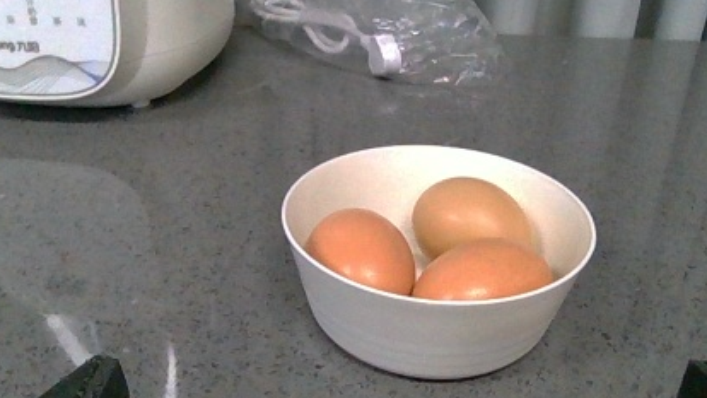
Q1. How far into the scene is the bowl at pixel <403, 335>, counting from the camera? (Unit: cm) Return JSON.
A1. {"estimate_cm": 22.8}

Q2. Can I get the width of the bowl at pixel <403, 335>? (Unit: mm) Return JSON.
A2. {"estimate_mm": 103}

